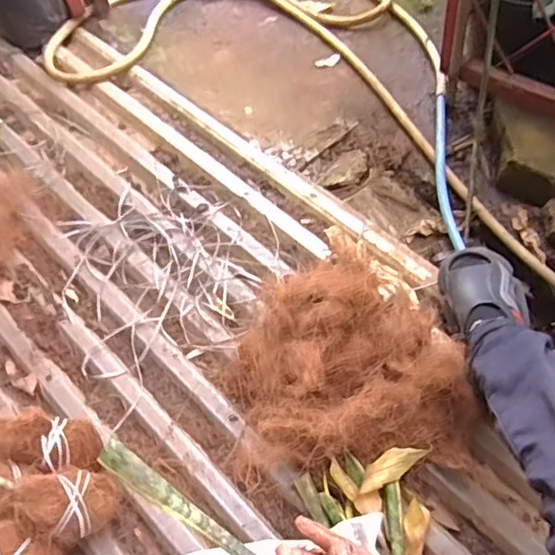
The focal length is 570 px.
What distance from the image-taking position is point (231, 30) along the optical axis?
62.95 inches

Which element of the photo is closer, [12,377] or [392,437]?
[392,437]

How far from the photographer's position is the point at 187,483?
2.679ft

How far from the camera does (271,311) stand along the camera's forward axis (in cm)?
80.5

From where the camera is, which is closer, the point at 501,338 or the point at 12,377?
the point at 501,338

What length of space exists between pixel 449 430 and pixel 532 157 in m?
0.60

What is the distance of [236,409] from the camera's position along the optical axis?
0.87 metres

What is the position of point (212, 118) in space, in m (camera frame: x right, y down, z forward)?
(-0.126, -0.320, 1.340)

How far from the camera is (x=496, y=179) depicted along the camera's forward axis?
1.13 metres

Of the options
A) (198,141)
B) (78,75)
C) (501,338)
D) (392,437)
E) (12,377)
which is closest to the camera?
(501,338)

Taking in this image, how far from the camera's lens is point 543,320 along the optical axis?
1.02 m

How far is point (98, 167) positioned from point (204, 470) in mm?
726

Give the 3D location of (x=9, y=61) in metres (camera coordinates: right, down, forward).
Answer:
(-0.620, -0.486, 1.581)

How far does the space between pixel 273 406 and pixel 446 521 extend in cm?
28.7

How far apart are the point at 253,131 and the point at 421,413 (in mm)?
767

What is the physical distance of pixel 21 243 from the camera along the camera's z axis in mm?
1159

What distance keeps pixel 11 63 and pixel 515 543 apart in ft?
5.05

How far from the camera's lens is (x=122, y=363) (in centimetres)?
96.4

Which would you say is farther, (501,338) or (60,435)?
(60,435)

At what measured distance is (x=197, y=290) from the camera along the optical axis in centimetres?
103.7

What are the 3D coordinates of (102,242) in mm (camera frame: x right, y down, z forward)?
(-314, -51, 1141)

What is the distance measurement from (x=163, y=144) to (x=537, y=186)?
76.6 centimetres

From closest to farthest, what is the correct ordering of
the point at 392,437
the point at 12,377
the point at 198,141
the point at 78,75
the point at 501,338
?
1. the point at 501,338
2. the point at 392,437
3. the point at 12,377
4. the point at 198,141
5. the point at 78,75
